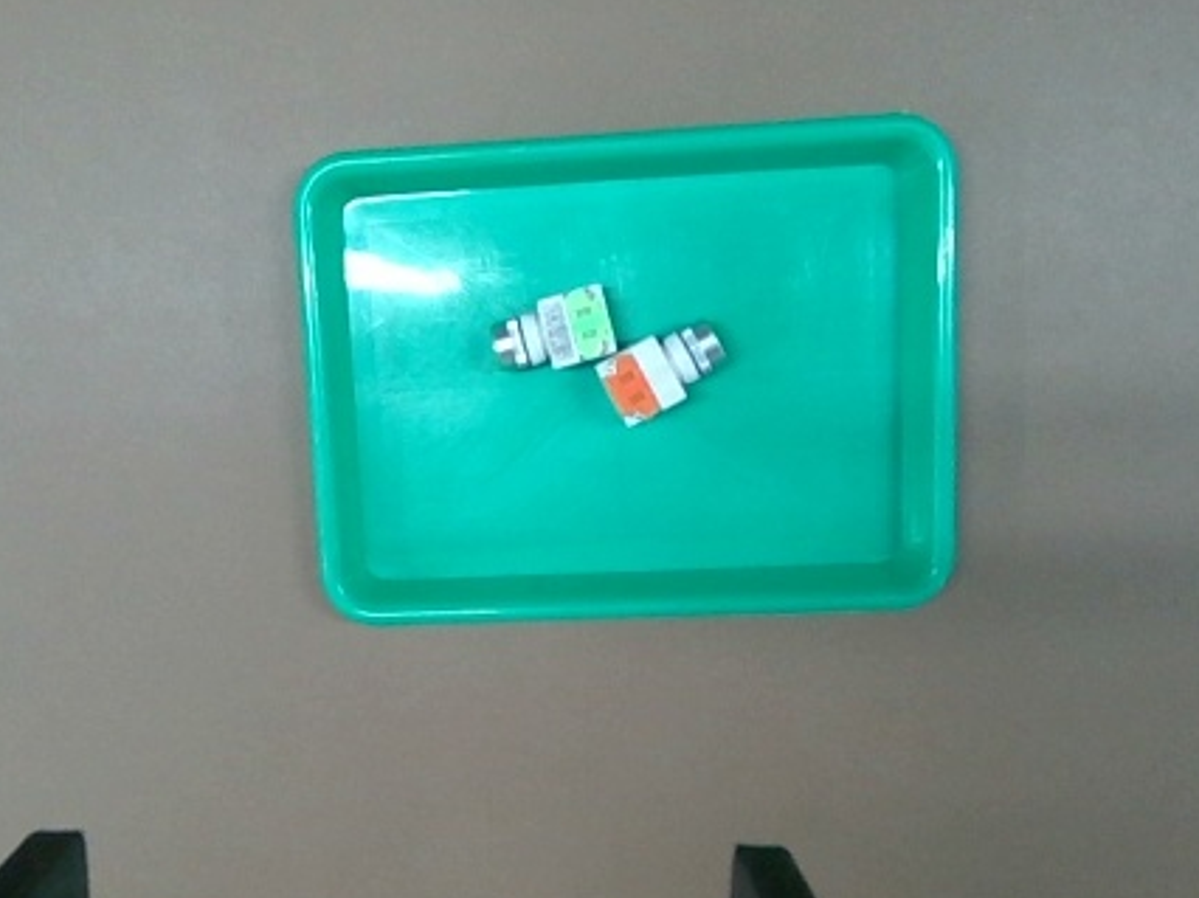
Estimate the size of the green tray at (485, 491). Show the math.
Actual size ≈ 33.7 cm
Edges: (310, 399), (953, 357)
Apparent size = √((953 - 310)² + (399 - 357)²) = 644 px
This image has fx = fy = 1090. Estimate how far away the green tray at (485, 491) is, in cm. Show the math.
Depth = focal length × actual size / apparent size = 1090 × 33.7 / 644 = 57.0 cm
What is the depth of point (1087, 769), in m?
0.606
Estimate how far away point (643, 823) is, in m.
0.631
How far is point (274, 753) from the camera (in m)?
0.642
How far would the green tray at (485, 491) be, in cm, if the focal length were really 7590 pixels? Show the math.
Depth = focal length × actual size / apparent size = 7590 × 33.7 / 644 = 397.2 cm
